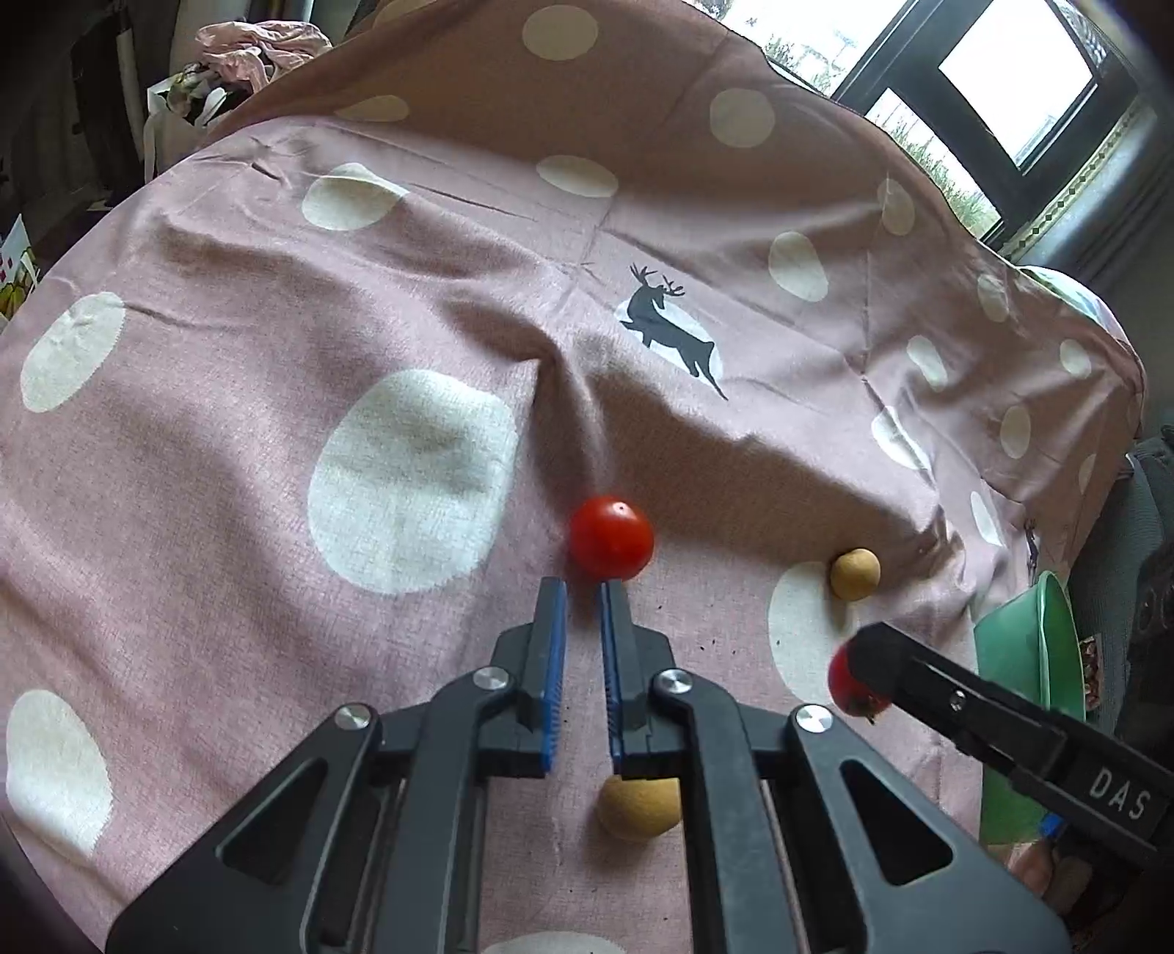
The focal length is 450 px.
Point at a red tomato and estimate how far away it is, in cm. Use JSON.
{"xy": [609, 531], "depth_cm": 13.8}
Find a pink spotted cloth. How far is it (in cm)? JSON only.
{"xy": [511, 260], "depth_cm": 18.6}
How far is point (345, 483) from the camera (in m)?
0.12
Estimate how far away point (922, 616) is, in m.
0.19
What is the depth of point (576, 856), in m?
0.10
